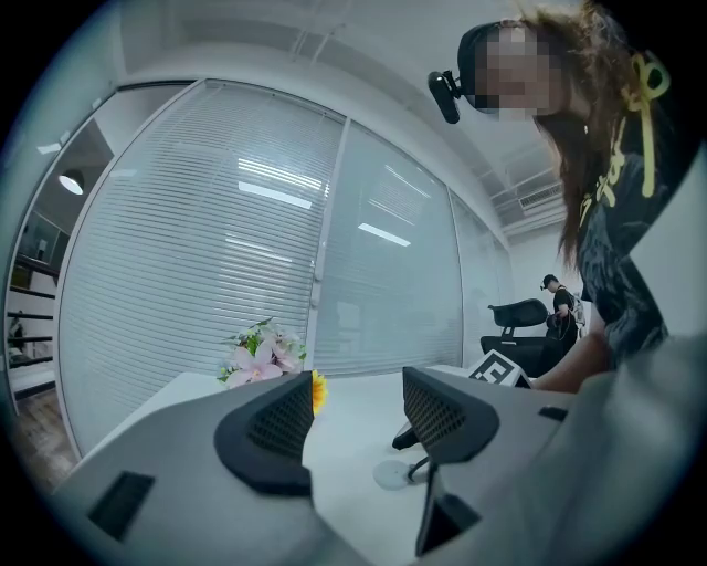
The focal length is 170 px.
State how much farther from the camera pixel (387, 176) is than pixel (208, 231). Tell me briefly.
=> Depth difference is 468 millimeters.
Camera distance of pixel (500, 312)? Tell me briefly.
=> About 768 millimeters.
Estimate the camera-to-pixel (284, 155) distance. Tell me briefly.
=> I'd estimate 669 millimeters.
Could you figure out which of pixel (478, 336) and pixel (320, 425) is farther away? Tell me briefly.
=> The farther one is pixel (478, 336).
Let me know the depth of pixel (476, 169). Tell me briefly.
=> Approximately 1848 millimeters.
